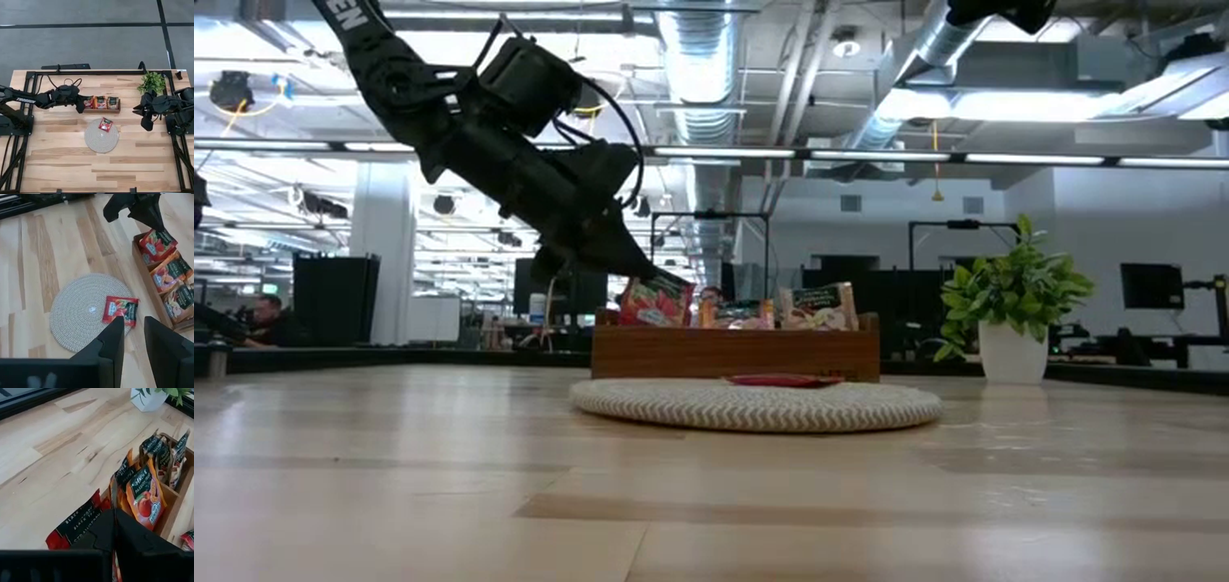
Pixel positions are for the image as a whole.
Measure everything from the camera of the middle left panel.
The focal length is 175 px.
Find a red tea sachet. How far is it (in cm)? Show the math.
Pixel: (158, 243)
Edge pixels: (148, 253), (169, 233)
Size in the image = sqrt((169 - 148)^2 + (253 - 233)^2) = 29 px
Actual size: about 6.6 cm
Depth = focal length * actual size / size in the image = 175 * 6.6 / 29 = 39.8 cm
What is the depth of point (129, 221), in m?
0.540
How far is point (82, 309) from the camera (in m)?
0.408
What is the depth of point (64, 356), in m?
0.367
